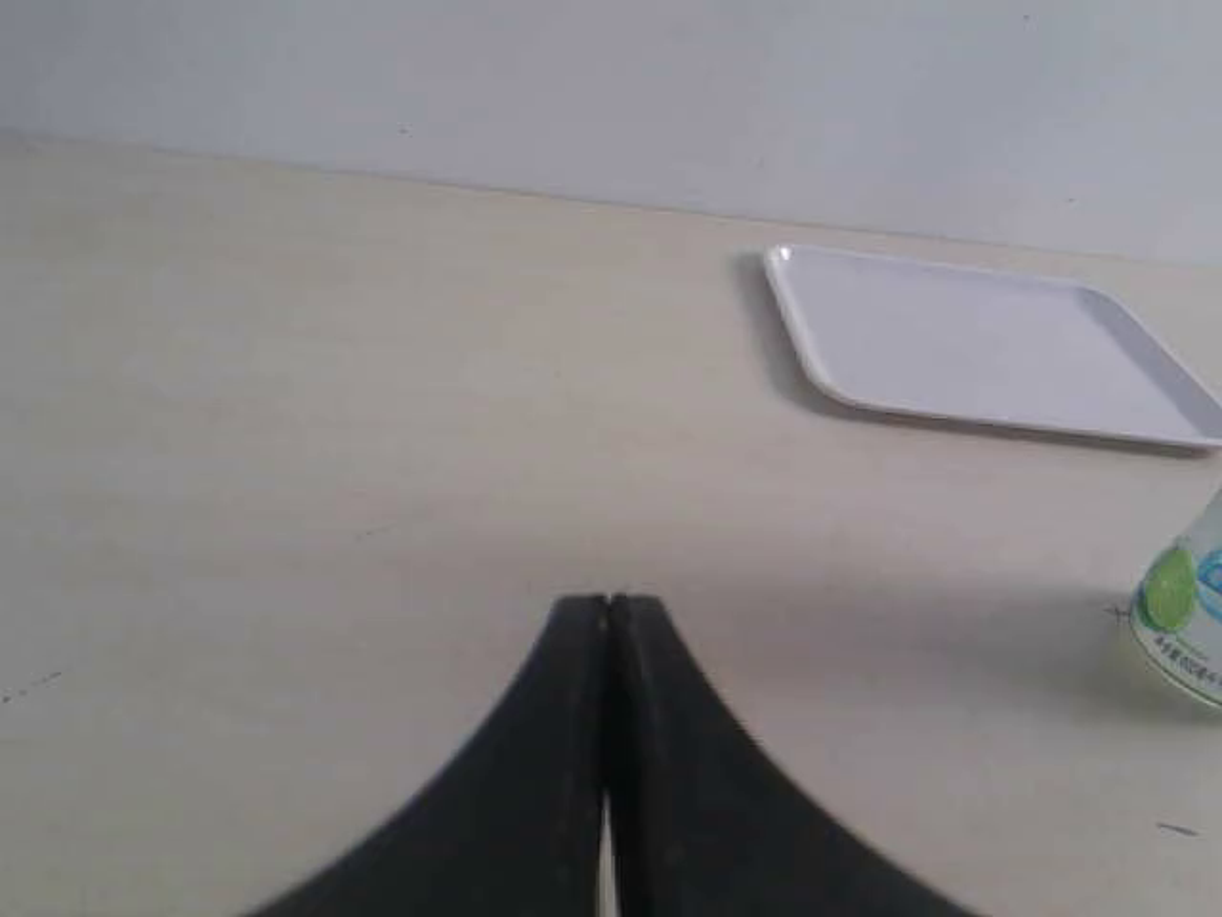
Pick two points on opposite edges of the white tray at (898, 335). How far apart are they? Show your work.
True span ~ 26.5 cm
Opposite edges: (785, 320), (1190, 375)
Apparent span = sqrt((1190 - 785)**2 + (375 - 320)**2) = 409 px
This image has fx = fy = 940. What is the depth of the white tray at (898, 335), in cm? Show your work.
Distance = focal length * true span / apparent span = 940 * 26.5 / 409 = 60.9 cm
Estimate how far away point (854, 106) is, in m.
0.674
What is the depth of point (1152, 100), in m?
0.691
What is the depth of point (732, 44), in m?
0.639
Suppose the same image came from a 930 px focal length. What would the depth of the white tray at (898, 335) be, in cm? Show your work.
Distance = focal length * true span / apparent span = 930 * 26.5 / 409 = 60.3 cm
